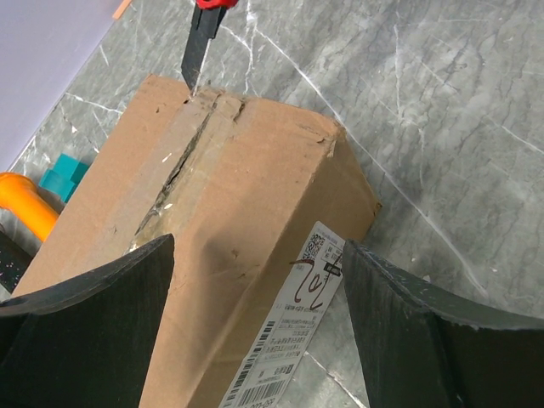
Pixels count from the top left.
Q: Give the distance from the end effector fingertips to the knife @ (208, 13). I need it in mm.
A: 135 mm.
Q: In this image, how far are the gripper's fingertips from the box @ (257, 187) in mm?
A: 30 mm.
